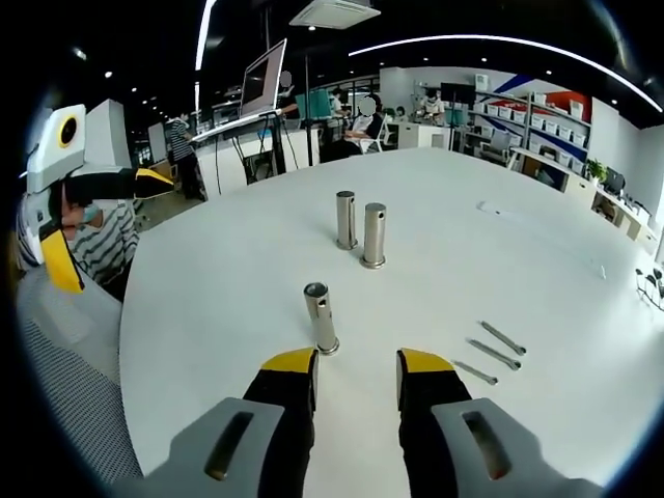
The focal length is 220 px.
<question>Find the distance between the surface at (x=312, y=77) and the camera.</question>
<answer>~131.4cm.</answer>
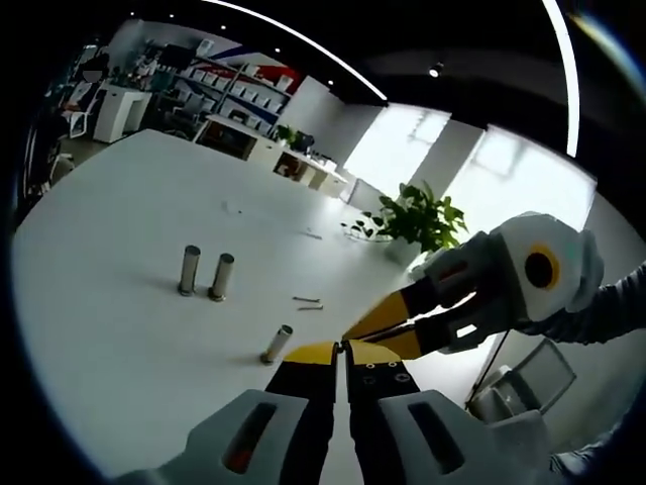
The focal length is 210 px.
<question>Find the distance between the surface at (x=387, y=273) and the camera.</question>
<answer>~71.1cm.</answer>
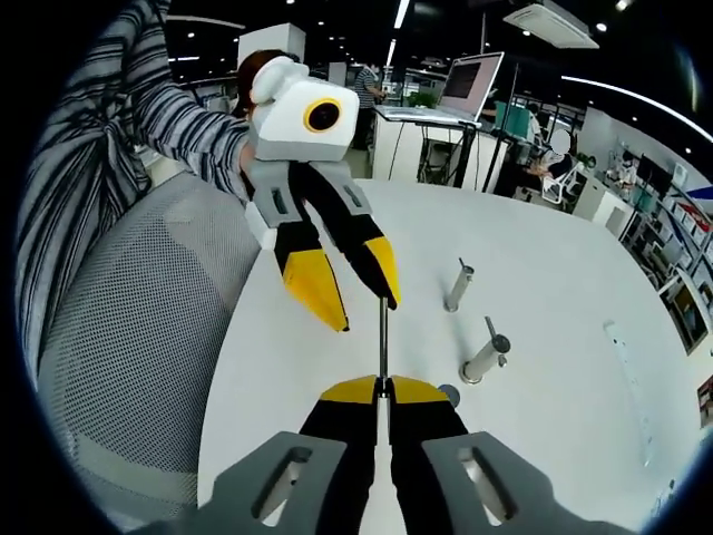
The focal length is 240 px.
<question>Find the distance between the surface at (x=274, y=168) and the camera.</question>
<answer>~14.4cm.</answer>
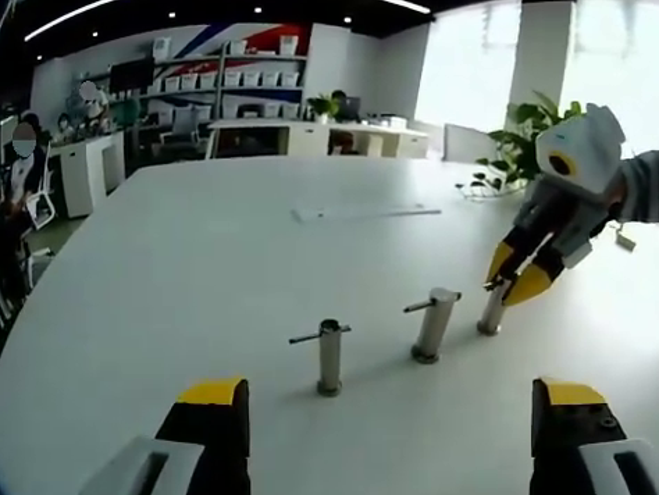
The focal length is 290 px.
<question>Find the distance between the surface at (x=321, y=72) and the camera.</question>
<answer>~467.6cm.</answer>
